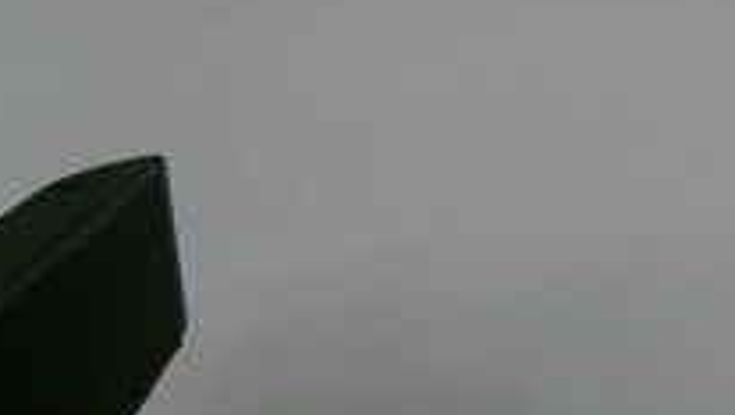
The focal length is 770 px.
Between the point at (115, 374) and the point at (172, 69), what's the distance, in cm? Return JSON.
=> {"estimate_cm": 14.6}
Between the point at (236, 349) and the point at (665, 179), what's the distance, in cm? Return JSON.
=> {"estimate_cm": 11.4}
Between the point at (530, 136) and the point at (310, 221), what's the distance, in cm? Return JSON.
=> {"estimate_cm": 6.3}
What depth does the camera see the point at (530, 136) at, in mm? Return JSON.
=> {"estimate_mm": 202}
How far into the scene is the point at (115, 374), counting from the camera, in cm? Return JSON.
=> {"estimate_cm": 8.3}
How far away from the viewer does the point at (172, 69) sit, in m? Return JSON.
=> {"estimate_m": 0.216}
